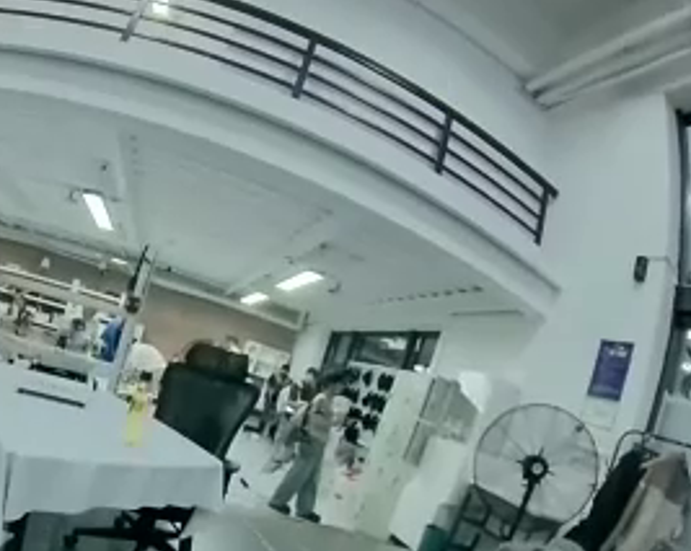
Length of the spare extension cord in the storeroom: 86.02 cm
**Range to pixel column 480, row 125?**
4.01 m.

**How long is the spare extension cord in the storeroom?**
The spare extension cord is 86.02 cm long.

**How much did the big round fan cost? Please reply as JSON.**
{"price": null, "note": "The photo can't show what the fan cost."}

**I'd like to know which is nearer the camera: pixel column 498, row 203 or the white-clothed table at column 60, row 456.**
The white-clothed table at column 60, row 456 is nearer the lens.

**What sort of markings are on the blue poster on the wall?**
It has some pale markings on the blue, but they are too blurry to read.

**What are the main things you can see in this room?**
Table, office chair, large fan, railing, ceiling lights, cabinets, people, hanging clothes, poster

